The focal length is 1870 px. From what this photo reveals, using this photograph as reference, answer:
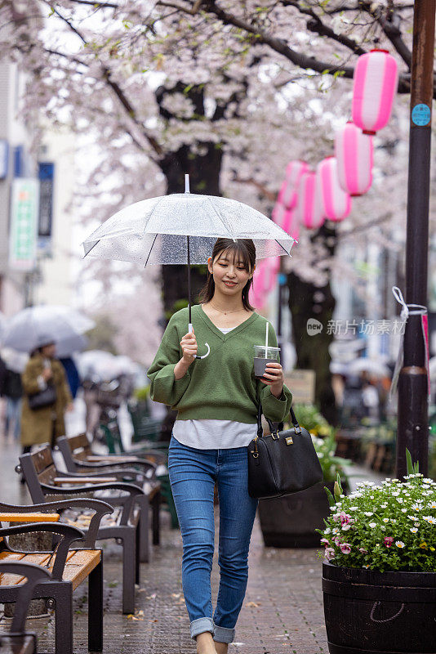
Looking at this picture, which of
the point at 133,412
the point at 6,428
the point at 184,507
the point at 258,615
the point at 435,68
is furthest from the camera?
the point at 6,428

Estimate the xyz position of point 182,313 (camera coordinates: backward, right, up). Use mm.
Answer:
(-8891, -169, 64)

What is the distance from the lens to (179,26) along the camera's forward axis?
600 inches

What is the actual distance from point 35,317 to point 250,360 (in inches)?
958

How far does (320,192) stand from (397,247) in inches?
976

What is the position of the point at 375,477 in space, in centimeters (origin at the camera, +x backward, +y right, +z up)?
(-2941, 248, -235)

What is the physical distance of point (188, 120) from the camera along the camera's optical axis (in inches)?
898

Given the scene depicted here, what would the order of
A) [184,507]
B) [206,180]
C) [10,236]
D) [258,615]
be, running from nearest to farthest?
[184,507]
[258,615]
[206,180]
[10,236]

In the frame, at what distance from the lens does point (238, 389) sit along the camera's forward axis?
863 cm

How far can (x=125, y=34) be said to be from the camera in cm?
1417

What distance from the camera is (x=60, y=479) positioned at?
43.1 ft

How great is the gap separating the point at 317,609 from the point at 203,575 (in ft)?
13.9

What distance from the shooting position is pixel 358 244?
1789 inches

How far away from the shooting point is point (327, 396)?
37.1 m

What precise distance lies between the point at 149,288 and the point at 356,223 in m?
30.9

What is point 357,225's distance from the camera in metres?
41.9

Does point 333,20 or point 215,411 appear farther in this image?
point 333,20

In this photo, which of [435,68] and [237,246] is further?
[435,68]

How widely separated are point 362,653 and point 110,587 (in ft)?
17.4

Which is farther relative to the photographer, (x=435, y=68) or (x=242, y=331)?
(x=435, y=68)

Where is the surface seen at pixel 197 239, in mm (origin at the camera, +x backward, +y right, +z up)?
(-10281, -110, 482)

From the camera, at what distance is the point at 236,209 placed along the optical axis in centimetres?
918

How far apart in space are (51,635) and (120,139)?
54.9ft
